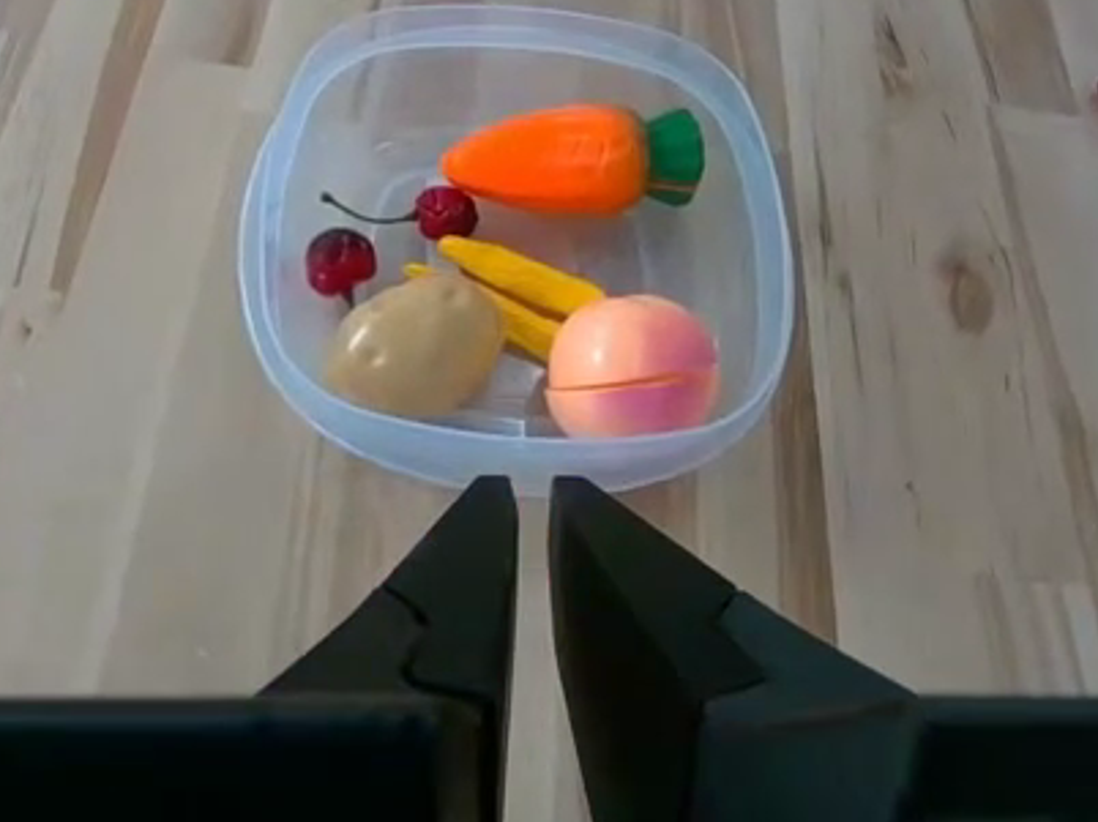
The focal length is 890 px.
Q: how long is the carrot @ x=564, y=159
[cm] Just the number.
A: 9.1
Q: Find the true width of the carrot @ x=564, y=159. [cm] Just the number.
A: 3.6
